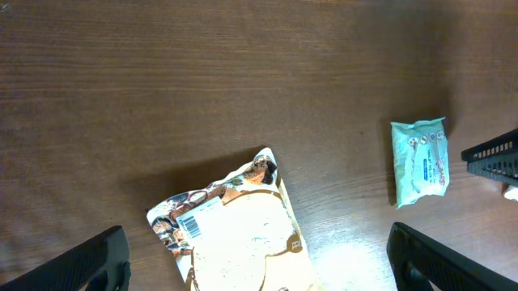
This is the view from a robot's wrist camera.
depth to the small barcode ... 0.27 m.
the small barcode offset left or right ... 0.07 m to the left.
